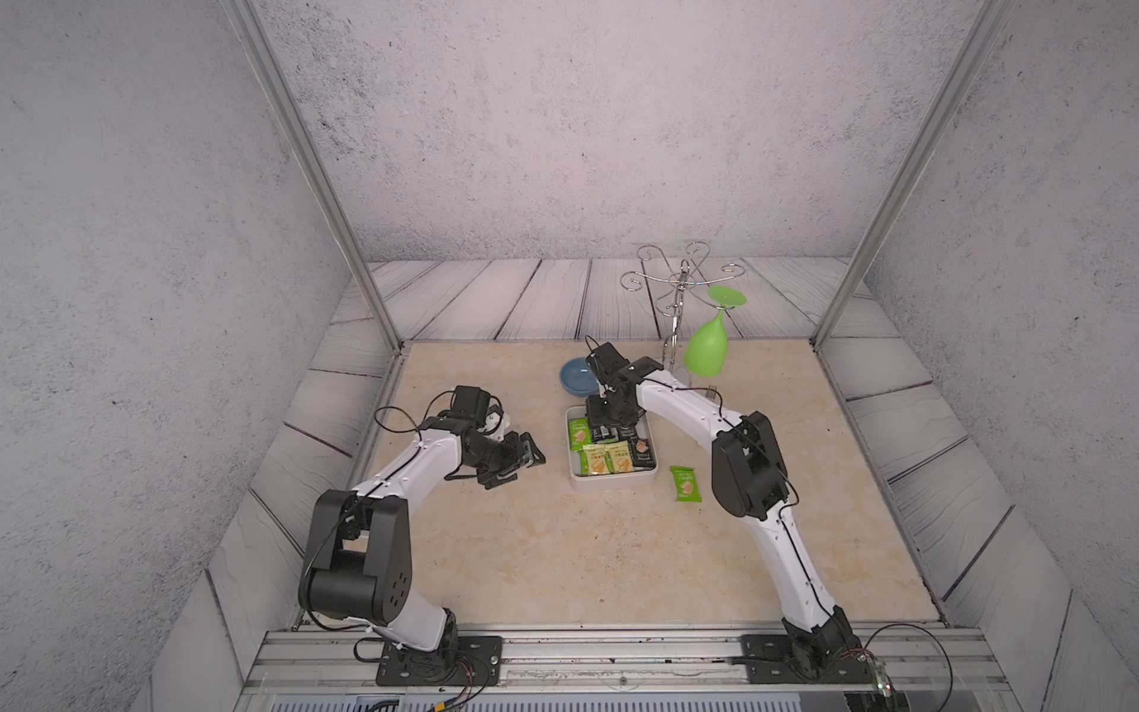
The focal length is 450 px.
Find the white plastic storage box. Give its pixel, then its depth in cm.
(646, 479), 95.5 cm
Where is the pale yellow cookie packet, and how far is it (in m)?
(618, 455), 0.971 m
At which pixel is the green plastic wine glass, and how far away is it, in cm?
(706, 356), 90.5 cm
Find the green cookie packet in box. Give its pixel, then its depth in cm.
(579, 431), 101.1 cm
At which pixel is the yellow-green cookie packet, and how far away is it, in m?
(598, 463), 0.959 m
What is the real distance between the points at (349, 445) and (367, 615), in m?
0.689
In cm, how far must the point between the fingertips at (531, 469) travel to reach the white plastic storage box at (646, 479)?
24.8
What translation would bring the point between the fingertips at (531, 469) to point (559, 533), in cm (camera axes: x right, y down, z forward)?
5.7, 12.8, -0.1
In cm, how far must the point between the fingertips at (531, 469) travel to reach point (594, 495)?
15.2
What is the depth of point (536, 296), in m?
1.163
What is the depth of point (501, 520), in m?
0.915
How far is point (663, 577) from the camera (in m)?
0.839
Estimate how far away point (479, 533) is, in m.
0.896
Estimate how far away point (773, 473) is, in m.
0.630
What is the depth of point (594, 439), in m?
1.008
